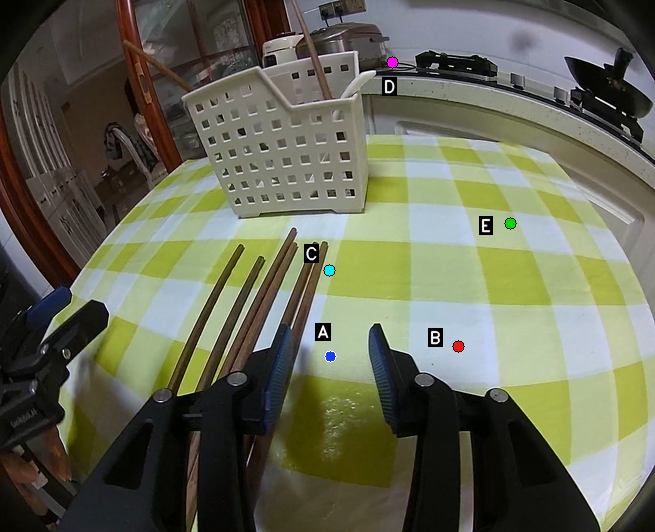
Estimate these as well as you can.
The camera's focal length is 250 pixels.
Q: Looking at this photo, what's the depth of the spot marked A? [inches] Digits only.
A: 5.7
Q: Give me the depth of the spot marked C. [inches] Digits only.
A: 7.5
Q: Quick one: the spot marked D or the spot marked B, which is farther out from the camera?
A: spot marked D
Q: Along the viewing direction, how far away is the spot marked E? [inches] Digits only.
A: 7.6
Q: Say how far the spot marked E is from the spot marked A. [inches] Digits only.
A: 8.0
